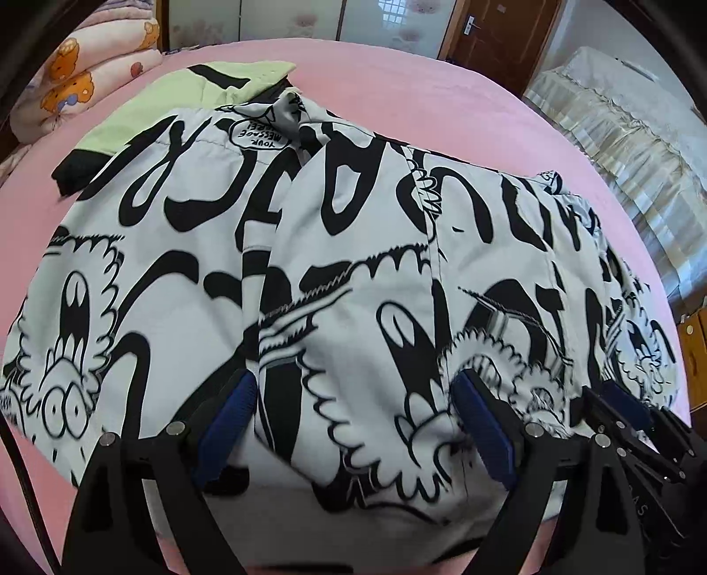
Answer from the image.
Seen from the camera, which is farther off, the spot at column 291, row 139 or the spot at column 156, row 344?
The spot at column 291, row 139
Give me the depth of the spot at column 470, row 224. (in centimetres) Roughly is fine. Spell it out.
Fourteen centimetres
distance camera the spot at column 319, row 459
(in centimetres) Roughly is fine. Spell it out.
Eight centimetres
